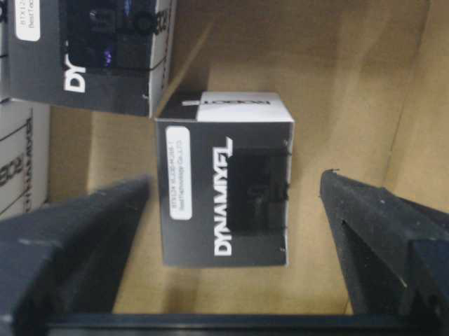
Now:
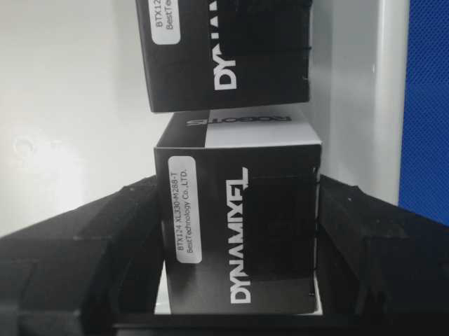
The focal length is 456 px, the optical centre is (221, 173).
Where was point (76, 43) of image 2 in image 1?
out of view
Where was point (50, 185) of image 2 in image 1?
out of view
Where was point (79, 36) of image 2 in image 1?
out of view
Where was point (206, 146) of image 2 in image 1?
moved
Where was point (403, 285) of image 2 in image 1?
on the gripper
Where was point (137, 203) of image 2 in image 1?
on the gripper
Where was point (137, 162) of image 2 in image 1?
out of view
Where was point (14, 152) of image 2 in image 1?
out of view
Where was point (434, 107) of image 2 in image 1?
out of view
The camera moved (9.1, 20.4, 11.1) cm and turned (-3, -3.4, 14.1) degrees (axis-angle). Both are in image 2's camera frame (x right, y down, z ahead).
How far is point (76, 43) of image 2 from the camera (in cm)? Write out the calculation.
Same point in image 1: out of view, so can't triangulate
Depth by eye ~ 18.0 cm
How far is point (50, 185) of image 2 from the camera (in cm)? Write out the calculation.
Same point in image 1: out of view, so can't triangulate
Depth by eye ~ 20.3 cm
